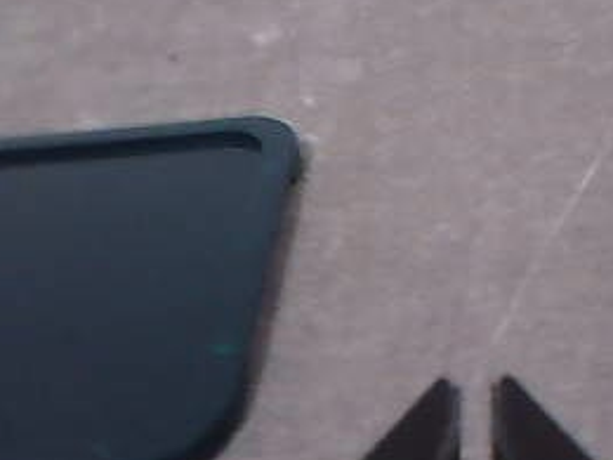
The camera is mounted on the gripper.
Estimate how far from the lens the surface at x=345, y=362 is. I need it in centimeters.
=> about 30.6 cm
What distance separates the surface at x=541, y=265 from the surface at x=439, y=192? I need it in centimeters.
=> about 5.3 cm
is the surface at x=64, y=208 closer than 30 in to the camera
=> yes
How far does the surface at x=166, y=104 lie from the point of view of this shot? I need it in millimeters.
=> about 441 mm
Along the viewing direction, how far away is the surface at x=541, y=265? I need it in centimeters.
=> about 32.4 cm
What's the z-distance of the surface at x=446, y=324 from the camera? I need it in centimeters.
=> about 31.0 cm
